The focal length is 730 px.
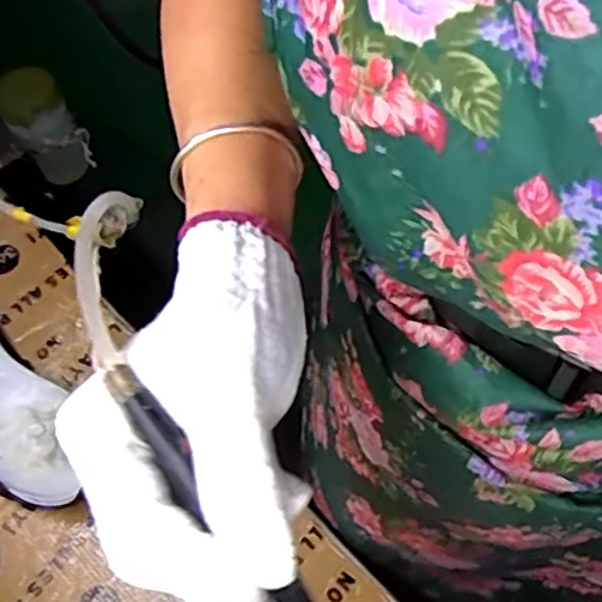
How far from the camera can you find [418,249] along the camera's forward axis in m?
0.283

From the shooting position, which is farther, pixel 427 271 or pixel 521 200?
pixel 427 271

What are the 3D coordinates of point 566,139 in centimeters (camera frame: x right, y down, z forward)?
(6.7, -4.0, 18.8)

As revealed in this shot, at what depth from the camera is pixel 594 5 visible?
0.167 m

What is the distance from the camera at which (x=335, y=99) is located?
24.8 cm

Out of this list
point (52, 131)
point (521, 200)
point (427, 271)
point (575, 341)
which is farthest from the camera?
point (52, 131)

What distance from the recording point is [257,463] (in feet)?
0.744

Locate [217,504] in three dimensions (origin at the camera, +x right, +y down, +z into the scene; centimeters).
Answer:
(-2.7, 6.5, 22.8)

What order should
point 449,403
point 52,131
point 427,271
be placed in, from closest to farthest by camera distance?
point 427,271
point 449,403
point 52,131

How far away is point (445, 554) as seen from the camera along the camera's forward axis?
485 mm

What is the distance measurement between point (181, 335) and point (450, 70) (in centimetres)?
12.6

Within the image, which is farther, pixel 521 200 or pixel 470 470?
pixel 470 470

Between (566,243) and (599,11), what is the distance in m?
0.065

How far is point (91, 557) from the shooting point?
1.862ft

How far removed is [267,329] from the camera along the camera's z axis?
0.846 feet

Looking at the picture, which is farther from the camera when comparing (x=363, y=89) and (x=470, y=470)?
(x=470, y=470)

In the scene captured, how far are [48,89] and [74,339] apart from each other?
1.087 ft

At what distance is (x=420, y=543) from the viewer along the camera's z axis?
0.489 m

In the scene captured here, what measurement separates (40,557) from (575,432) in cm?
43.9

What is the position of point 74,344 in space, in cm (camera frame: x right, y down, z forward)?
(-20.4, 4.1, 66.3)

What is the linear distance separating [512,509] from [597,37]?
271 millimetres

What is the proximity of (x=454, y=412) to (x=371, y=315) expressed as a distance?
7.6cm

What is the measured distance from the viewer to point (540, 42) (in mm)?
180
